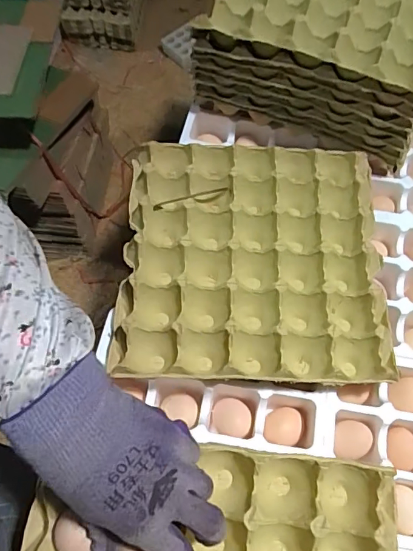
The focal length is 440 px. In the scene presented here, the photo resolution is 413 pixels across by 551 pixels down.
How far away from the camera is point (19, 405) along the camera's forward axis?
0.841 ft

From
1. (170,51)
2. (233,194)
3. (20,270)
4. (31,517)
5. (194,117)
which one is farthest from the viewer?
(170,51)

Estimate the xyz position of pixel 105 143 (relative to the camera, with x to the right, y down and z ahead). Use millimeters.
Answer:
(-338, -444, 1598)

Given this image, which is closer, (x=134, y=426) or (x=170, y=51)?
(x=134, y=426)

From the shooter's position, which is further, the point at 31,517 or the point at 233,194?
the point at 233,194

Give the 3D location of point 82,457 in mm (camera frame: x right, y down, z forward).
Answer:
(-70, 106, 256)

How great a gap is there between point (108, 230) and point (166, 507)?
135.6cm

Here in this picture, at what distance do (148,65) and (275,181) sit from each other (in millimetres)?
1491

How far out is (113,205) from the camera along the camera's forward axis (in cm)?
154.9

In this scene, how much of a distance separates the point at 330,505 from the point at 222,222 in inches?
12.34

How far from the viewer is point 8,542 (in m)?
0.425

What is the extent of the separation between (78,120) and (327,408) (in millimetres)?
1033

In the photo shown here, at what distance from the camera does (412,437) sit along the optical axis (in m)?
0.442

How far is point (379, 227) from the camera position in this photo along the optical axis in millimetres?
561

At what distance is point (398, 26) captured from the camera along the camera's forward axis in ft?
1.679

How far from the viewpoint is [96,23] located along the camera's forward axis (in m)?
1.734

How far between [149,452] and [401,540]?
0.907ft

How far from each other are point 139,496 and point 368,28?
553mm

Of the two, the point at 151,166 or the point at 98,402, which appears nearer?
the point at 98,402

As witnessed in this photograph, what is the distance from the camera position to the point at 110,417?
0.272 metres

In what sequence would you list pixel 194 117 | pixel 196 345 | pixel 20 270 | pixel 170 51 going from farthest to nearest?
pixel 170 51 → pixel 194 117 → pixel 196 345 → pixel 20 270

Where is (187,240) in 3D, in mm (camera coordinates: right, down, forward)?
(-19, -34, 481)

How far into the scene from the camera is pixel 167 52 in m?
1.776
